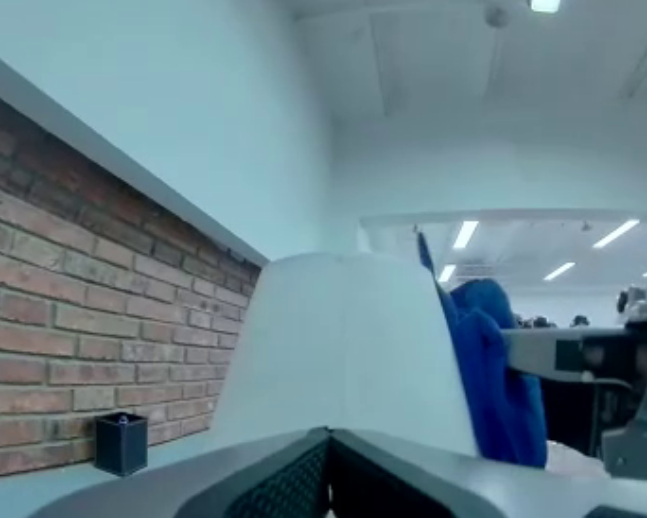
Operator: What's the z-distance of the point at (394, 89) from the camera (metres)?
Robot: 2.41m
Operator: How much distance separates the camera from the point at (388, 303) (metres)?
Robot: 0.16m
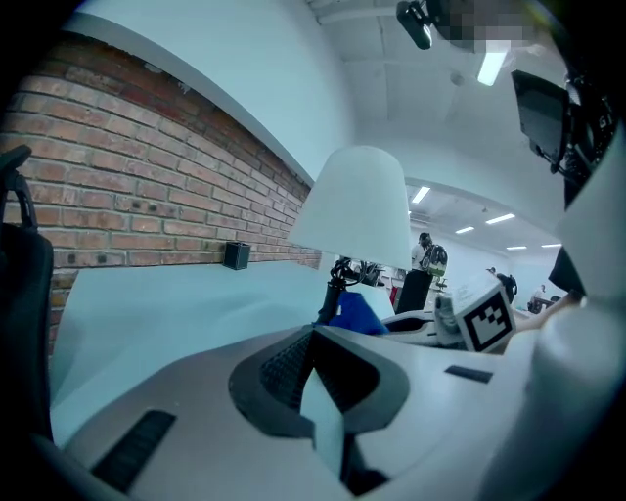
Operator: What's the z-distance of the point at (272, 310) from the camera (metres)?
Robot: 0.39m
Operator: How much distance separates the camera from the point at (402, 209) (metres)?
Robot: 0.18m
